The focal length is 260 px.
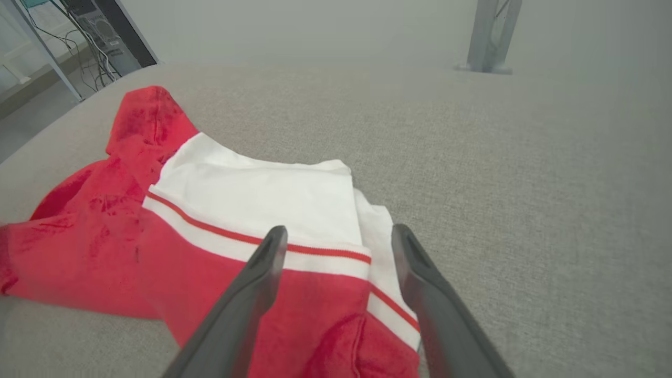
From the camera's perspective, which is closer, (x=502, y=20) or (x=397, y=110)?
(x=397, y=110)

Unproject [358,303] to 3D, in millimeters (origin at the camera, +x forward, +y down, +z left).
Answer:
(105, 38, -9)

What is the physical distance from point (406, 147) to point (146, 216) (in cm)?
19.6

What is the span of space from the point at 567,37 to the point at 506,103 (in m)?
0.373

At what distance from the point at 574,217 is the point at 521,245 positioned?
1.67 inches

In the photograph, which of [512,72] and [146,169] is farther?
[512,72]

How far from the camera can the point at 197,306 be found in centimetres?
13.1

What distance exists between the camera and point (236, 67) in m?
0.407

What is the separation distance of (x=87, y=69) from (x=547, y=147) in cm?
291.6

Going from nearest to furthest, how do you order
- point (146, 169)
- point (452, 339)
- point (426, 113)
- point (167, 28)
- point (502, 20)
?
point (452, 339)
point (146, 169)
point (426, 113)
point (502, 20)
point (167, 28)

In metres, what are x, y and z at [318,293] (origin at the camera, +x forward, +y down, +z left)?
(0.110, 0.035, 0.007)

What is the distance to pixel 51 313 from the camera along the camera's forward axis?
194 millimetres

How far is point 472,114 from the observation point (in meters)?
0.233

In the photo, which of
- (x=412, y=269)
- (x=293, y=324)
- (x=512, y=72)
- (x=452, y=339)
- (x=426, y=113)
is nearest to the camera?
(x=452, y=339)

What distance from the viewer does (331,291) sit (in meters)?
0.109

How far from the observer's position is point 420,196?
18.3cm

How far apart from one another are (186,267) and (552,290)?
19.6 centimetres

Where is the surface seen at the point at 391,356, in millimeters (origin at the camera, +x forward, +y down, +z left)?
(103, 59, -23)

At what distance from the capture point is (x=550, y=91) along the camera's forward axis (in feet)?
0.802

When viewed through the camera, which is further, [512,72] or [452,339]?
[512,72]

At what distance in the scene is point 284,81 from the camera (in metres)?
0.337

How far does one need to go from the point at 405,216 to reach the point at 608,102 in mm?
231

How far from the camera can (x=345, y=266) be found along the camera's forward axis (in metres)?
0.114
